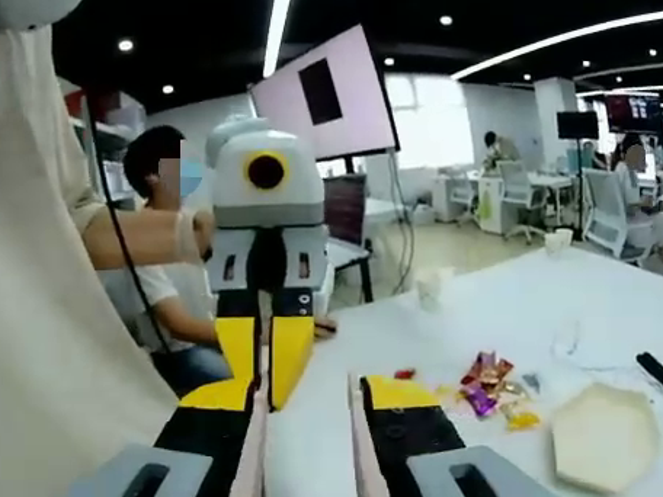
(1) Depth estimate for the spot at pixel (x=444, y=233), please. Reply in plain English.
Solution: The z-distance from the camera to the spot at pixel (x=444, y=233) is 424.3 centimetres.
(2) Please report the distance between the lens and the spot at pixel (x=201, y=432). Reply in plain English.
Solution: The camera depth at the spot at pixel (x=201, y=432) is 6.8 centimetres.
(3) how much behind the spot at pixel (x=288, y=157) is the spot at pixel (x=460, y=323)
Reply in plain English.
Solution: The camera's distance to the spot at pixel (x=460, y=323) is greater than its distance to the spot at pixel (x=288, y=157) by 48.9 centimetres.
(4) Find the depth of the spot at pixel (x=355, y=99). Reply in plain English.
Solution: Measured from the camera, the spot at pixel (x=355, y=99) is 76.1 centimetres away.
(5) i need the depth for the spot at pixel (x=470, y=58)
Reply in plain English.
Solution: The distance between the lens and the spot at pixel (x=470, y=58) is 387.9 centimetres.
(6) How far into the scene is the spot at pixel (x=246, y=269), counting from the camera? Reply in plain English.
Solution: The z-distance from the camera to the spot at pixel (x=246, y=269) is 18.4 centimetres.
